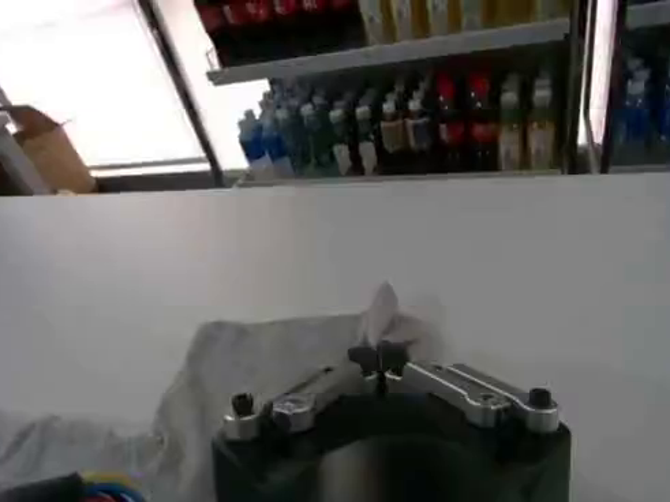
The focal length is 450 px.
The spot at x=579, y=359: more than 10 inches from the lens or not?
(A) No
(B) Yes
A
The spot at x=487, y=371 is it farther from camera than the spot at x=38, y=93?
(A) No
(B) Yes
A
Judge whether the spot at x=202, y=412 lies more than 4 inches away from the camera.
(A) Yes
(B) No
A
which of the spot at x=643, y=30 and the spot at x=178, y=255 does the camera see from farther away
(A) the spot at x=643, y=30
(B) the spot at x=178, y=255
A
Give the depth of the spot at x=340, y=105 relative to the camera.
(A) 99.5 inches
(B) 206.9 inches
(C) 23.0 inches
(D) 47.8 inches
D
